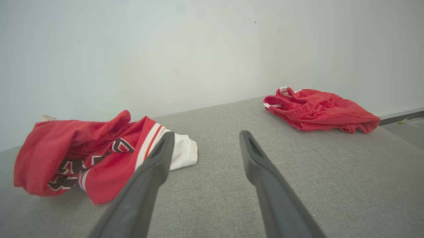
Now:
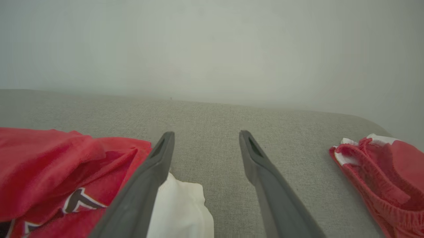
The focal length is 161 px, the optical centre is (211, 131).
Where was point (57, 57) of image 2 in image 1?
[63, 109]
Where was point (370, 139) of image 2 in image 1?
[281, 88]
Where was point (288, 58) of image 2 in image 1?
[232, 68]
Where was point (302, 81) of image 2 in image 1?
[248, 82]
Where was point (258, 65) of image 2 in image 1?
[214, 78]
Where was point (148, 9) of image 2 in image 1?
[131, 60]
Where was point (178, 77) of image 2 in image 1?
[161, 101]
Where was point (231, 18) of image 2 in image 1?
[187, 53]
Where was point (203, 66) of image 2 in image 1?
[177, 88]
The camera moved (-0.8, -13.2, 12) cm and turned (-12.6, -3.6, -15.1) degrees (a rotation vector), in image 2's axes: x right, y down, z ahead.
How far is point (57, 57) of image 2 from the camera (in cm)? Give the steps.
Match in image 1: (63, 109)
Lens distortion: too large to triangulate
Depth by eye ≈ 46.3 cm
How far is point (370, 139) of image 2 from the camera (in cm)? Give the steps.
Match in image 1: (281, 88)
Lens distortion: too large to triangulate
Depth by eye ≈ 20.2 cm
